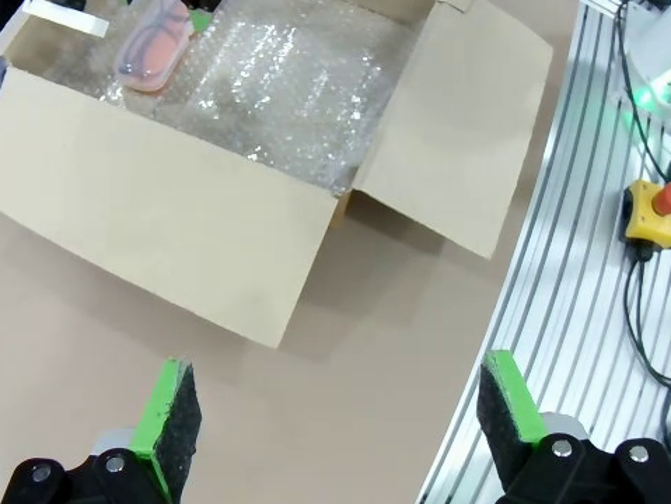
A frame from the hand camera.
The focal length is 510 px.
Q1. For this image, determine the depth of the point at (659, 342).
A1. 60.9 cm.

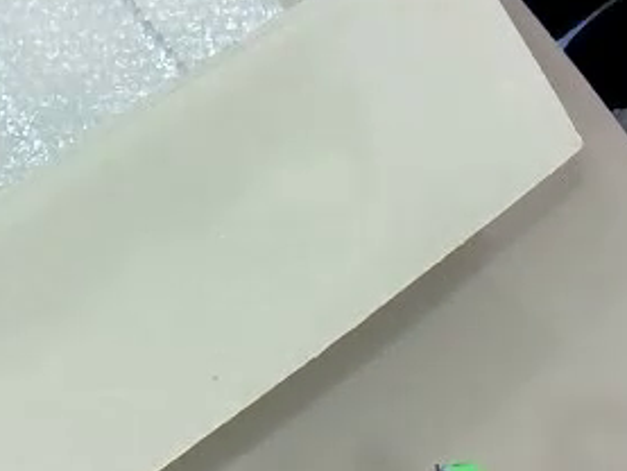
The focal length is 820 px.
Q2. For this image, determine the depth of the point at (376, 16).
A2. 38.8 cm.

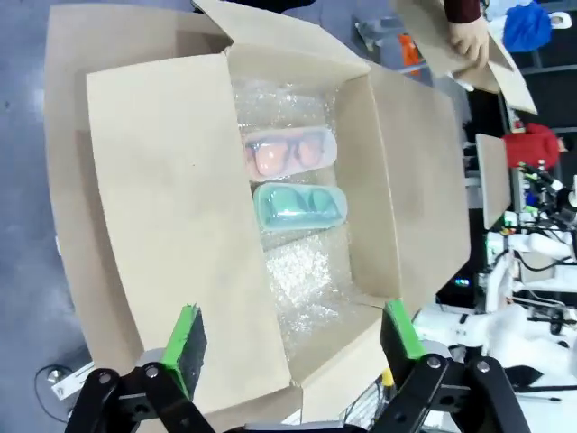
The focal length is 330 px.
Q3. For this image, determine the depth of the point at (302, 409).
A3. 32.7 cm.

